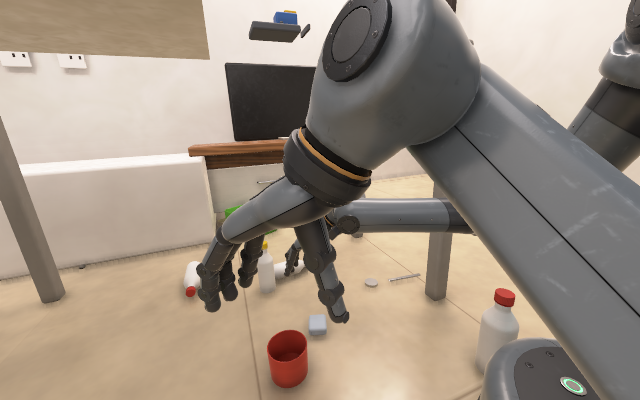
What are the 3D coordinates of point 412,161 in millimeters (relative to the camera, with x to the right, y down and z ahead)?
(974, -405, 2678)

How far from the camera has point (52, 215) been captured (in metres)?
1.03

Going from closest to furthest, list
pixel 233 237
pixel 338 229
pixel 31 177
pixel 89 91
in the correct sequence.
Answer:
pixel 233 237
pixel 338 229
pixel 31 177
pixel 89 91

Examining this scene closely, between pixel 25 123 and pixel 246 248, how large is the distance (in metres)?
2.23

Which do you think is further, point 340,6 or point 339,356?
point 340,6

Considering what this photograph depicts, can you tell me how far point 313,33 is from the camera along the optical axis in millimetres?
2025

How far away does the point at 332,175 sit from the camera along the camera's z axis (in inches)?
5.95

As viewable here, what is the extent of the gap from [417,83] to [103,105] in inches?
87.26

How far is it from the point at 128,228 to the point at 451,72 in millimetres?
1383

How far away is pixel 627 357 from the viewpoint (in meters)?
0.10

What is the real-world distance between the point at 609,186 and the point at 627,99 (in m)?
0.32

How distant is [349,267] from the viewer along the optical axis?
1.01m

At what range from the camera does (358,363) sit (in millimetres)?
604

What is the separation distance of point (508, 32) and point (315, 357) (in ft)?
8.32

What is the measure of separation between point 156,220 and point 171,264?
0.23 metres

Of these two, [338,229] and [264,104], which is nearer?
[338,229]

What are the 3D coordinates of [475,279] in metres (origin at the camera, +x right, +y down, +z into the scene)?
(0.552, 0.282, 0.902)

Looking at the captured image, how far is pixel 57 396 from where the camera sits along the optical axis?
0.56 meters

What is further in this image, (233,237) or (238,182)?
(238,182)

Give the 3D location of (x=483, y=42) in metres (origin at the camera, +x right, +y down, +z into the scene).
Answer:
(1.350, -1.300, 2.099)

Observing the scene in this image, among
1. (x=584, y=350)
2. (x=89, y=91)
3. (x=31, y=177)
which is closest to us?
(x=584, y=350)

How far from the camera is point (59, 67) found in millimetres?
1557

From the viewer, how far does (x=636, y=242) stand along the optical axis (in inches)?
3.86
